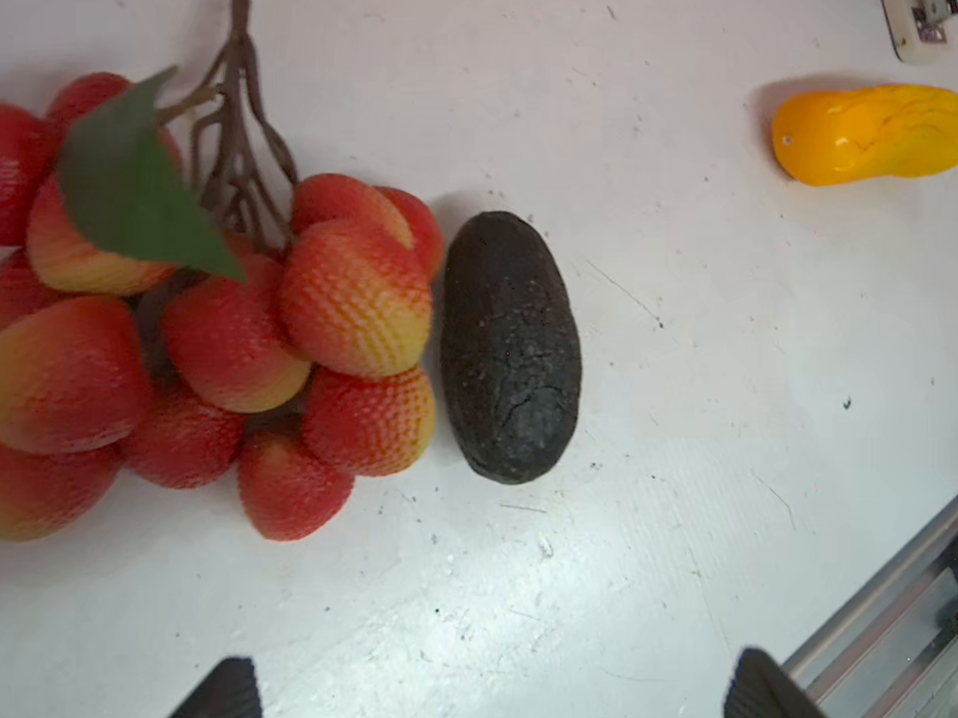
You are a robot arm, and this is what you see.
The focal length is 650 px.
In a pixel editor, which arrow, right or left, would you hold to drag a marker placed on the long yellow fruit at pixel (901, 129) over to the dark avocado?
Left
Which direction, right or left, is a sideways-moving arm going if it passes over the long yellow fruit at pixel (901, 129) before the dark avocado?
Left
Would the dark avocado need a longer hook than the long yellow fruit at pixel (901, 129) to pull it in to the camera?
No
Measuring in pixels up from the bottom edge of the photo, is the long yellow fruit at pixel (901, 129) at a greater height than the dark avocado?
Yes
